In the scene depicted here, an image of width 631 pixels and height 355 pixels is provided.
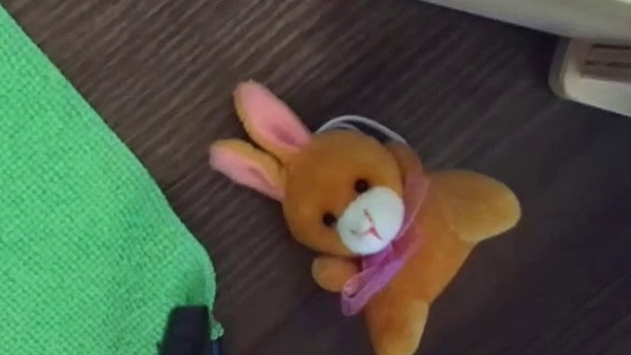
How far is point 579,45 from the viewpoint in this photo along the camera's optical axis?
0.257 m

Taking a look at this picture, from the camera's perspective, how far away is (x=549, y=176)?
27.5 cm

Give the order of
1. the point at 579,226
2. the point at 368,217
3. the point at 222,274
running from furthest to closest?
the point at 579,226
the point at 222,274
the point at 368,217

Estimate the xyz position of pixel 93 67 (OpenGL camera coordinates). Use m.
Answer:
(-0.061, 0.030, -0.236)

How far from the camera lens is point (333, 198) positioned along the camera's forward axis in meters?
0.235

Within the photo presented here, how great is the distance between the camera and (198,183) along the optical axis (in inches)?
9.80

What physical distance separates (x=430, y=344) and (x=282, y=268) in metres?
0.058

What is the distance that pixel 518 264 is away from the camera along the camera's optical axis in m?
0.279

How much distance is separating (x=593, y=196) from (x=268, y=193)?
0.110 m

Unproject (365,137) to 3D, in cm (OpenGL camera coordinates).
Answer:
(1.4, 1.1, -24.2)

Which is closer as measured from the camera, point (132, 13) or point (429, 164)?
point (132, 13)

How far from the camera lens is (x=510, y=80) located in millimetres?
266

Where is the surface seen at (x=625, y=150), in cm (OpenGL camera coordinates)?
(10.1, 0.8, -28.0)

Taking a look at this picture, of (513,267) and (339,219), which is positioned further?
(513,267)

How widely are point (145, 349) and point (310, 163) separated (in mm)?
73

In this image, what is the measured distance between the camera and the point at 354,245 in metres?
0.235

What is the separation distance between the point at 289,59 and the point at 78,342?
104 millimetres

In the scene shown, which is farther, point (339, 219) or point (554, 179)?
point (554, 179)

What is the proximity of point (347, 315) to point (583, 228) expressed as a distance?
84 millimetres

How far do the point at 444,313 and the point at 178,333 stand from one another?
0.151 m

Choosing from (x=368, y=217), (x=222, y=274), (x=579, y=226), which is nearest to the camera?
(x=368, y=217)

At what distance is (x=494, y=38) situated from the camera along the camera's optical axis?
26.2 cm

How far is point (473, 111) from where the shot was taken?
10.43 inches
